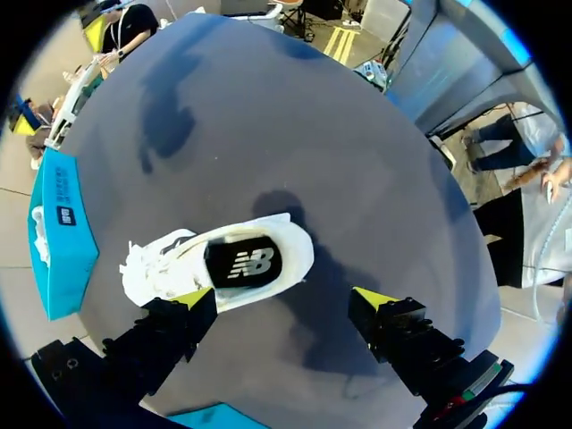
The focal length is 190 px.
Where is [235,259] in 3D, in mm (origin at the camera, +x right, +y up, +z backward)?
(-56, -47, -210)

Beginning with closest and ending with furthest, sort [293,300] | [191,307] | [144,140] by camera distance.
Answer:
1. [191,307]
2. [293,300]
3. [144,140]

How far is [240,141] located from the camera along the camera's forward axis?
264mm

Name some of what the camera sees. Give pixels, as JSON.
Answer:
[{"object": "white shoe", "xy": [214, 264]}]

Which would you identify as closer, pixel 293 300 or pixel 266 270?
pixel 266 270

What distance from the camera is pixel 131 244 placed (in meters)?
0.26

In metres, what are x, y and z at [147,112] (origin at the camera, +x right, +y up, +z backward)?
(-0.294, 0.229, -0.276)

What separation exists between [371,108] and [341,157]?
0.409 feet

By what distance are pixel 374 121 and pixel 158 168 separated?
377 mm

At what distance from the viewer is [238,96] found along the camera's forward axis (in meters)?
0.27

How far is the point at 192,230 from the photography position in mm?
254

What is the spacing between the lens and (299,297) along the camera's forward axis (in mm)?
244

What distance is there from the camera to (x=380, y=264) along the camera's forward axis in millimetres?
245

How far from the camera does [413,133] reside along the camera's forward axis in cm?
26.1

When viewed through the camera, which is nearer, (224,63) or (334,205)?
(334,205)

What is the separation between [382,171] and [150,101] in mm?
484

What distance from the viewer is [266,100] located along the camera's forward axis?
0.27 meters

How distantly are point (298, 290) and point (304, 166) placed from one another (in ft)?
0.56
